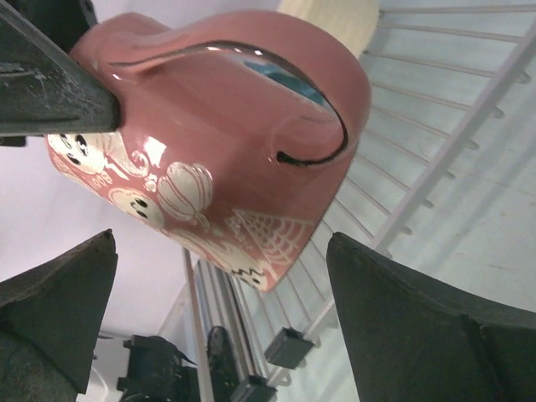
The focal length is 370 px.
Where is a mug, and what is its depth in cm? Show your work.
Pixel: (217, 155)
Endpoints: (83, 35), (340, 187)
Size in the image = sqrt((340 - 83)**2 + (187 - 35)**2) = 299 px
True size ~ 11.4 cm
Depth = focal length * true size / size in the image = 370 * 11.4 / 299 = 14.1 cm
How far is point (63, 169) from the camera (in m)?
0.161
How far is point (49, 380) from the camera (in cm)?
9.2
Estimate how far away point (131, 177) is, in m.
0.145
